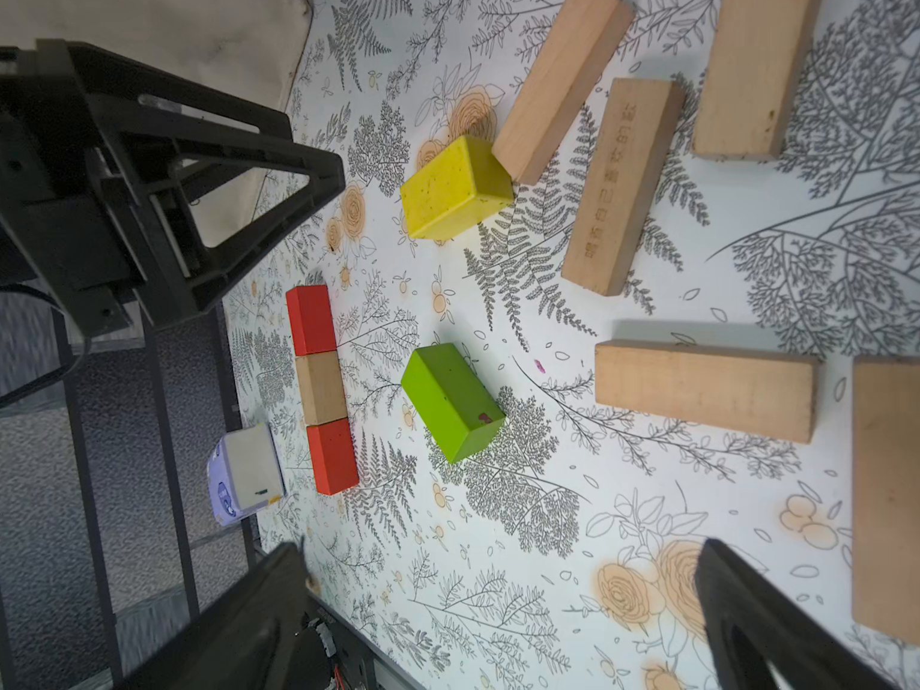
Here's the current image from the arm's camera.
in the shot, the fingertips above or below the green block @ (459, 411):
below
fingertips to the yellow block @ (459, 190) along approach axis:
14.9 cm
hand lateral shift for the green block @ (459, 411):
2.1 cm to the left
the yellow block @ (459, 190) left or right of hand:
left
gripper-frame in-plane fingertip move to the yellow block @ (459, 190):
2.0 cm to the left, 5.7 cm up
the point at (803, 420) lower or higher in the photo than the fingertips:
higher
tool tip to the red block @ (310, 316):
33.1 cm
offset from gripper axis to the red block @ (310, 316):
17.2 cm to the left, 6.6 cm down
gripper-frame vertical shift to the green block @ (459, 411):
5.0 cm down
